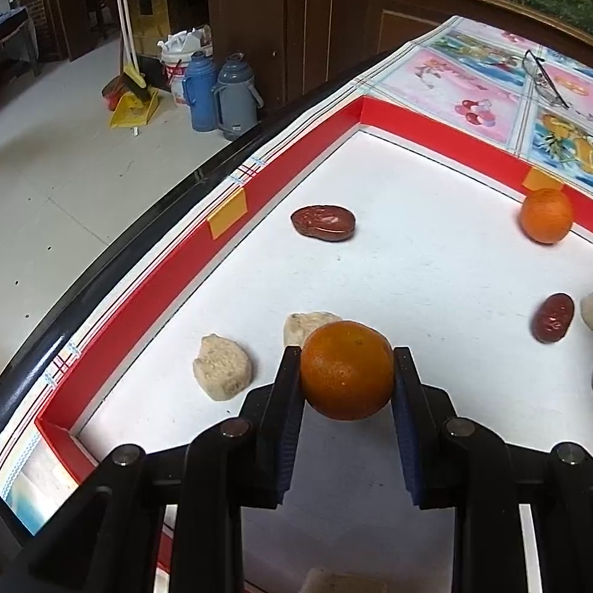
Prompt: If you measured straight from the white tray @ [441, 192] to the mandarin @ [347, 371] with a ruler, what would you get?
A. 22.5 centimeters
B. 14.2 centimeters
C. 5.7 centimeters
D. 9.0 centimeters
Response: B

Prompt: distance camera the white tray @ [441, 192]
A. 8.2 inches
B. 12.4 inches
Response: A

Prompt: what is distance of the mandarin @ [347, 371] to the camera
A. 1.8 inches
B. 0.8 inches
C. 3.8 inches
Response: C

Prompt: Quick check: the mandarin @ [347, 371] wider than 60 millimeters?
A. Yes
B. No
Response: B

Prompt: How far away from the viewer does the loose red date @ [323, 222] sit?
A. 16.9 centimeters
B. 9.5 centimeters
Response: A

